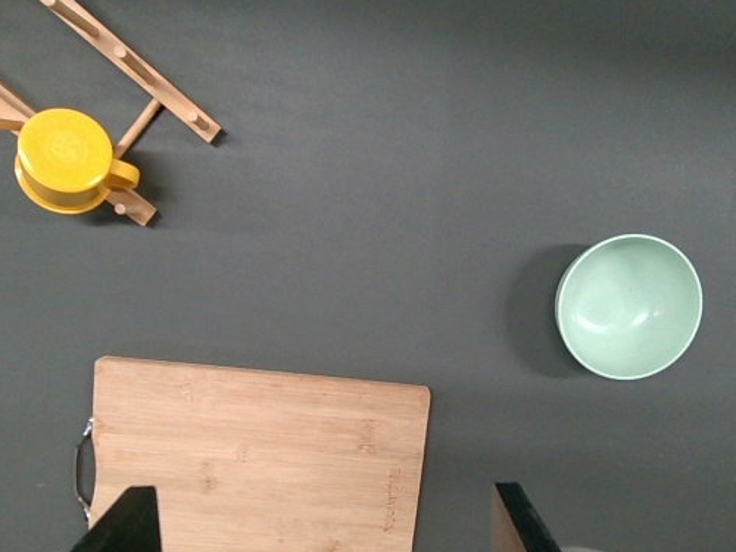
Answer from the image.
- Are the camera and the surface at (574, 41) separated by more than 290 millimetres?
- yes
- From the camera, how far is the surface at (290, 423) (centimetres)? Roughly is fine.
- roughly 56 centimetres
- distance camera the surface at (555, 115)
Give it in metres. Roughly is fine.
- roughly 0.56 metres
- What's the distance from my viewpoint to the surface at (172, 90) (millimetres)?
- roughly 521 millimetres
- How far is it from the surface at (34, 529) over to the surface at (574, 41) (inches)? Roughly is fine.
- roughly 29 inches
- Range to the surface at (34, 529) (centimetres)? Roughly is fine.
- roughly 57 centimetres
